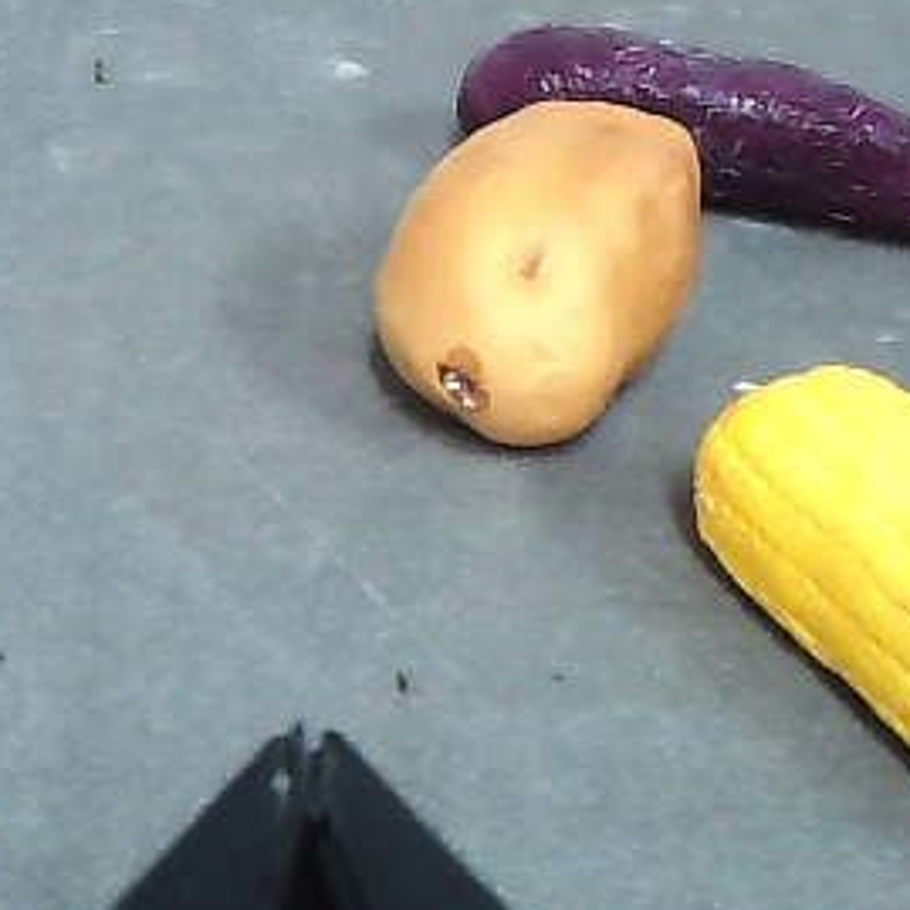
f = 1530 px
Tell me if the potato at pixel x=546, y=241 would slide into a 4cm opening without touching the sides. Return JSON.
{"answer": false}
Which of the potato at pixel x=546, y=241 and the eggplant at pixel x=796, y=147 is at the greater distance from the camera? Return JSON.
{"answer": "eggplant"}
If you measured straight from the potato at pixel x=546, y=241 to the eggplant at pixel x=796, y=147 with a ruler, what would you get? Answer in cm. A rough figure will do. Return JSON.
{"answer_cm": 13}
